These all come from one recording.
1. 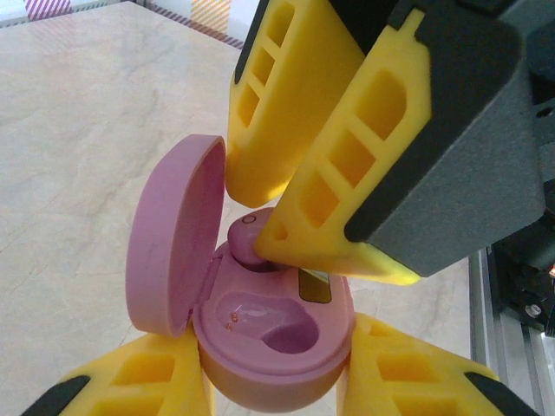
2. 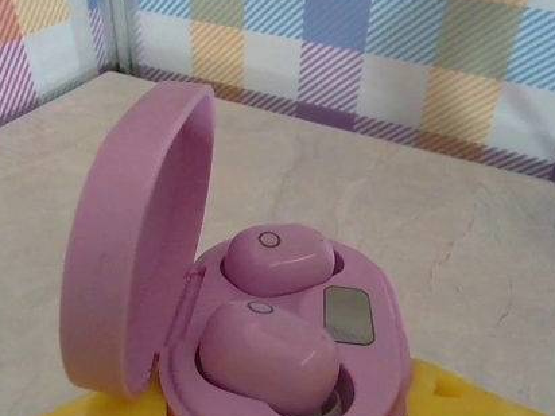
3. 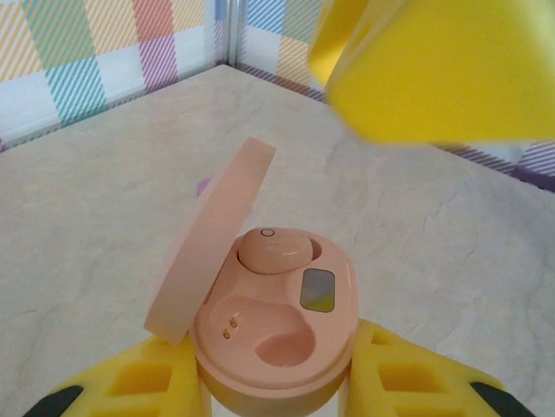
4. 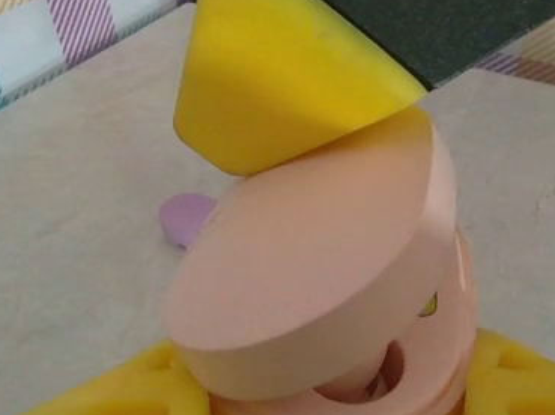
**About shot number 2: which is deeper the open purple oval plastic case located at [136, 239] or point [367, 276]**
point [367, 276]

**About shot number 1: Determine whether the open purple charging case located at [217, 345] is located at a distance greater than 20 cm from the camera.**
no

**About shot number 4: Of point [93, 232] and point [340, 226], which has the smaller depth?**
point [340, 226]

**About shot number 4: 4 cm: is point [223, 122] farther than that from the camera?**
yes

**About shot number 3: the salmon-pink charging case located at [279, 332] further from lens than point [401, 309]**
no

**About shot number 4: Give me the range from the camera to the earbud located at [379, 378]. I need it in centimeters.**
8.2 cm

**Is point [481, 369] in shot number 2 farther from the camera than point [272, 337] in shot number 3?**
yes

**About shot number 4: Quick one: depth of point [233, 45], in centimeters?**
7.6 cm

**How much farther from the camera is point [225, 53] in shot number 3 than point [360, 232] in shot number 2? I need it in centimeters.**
32.9 cm

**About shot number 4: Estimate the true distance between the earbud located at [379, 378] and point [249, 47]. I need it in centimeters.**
4.8 cm

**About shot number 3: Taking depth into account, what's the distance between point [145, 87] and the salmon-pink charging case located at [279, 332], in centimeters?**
69.5 cm

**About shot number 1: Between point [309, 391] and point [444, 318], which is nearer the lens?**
point [309, 391]

